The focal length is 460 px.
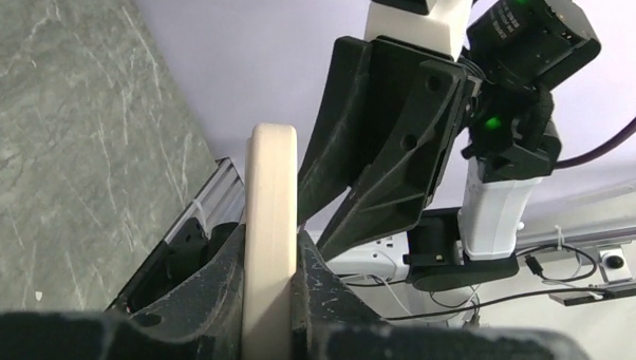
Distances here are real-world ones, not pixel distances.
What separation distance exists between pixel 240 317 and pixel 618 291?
2.463 feet

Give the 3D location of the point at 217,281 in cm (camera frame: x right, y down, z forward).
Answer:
(-2.1, 2.1, 9.5)

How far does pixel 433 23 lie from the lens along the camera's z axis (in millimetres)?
252

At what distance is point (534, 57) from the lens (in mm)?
289

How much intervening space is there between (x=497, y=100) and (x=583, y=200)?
646mm

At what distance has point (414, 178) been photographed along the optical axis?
0.882ft

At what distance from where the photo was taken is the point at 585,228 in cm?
80.6

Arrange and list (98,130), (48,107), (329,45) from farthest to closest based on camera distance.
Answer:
(329,45) → (98,130) → (48,107)

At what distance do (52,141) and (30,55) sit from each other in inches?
4.08

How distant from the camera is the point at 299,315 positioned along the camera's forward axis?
80mm

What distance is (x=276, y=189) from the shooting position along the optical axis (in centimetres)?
11.7

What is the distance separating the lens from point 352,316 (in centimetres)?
8.1

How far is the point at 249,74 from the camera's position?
790mm

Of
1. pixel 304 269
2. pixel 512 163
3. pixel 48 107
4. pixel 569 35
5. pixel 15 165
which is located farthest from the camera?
pixel 48 107

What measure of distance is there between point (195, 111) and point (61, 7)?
0.293 meters

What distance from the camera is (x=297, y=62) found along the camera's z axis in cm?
76.6

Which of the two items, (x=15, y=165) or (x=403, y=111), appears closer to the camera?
(x=403, y=111)

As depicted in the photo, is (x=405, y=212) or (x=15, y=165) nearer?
(x=405, y=212)

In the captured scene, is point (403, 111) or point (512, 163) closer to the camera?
point (403, 111)

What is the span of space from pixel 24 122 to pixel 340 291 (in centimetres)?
51.5

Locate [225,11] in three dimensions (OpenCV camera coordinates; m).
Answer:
(-0.152, -0.277, 0.741)

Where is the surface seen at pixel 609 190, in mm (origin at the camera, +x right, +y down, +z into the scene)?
(535, 20, 859)

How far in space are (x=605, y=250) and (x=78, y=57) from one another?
0.877 metres
